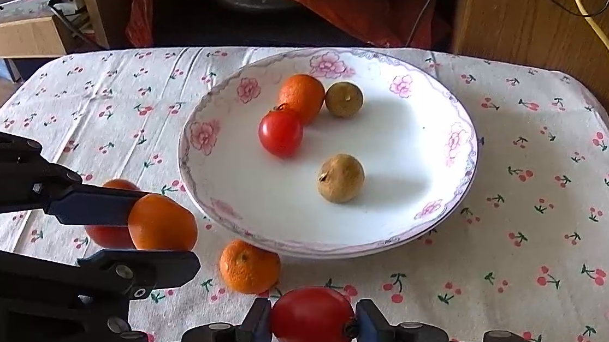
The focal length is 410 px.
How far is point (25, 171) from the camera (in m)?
0.129
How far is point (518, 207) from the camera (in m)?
0.238
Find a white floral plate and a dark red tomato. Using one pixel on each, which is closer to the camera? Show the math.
White floral plate: at (412, 137), depth ≈ 26.6 cm
Dark red tomato: at (312, 317), depth ≈ 13.4 cm
Comparison: 13.4 < 26.6
Closer: dark red tomato
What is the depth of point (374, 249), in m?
0.187
